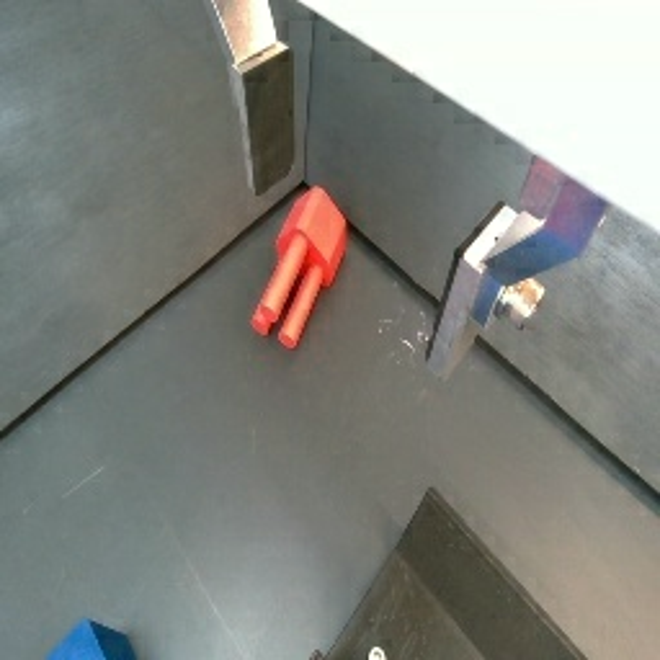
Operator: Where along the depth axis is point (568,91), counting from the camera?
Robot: 6.1 cm
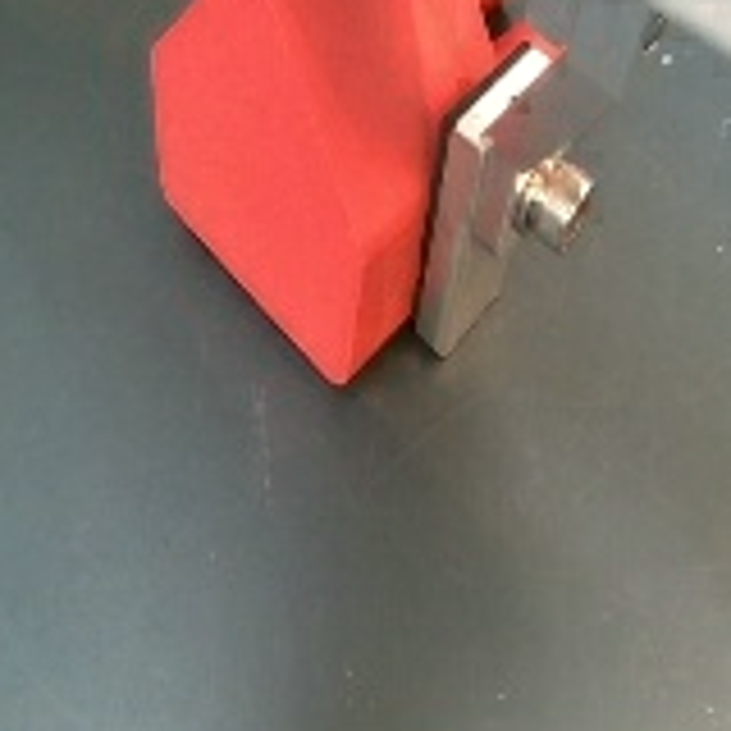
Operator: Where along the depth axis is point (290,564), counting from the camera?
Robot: 11.7 cm
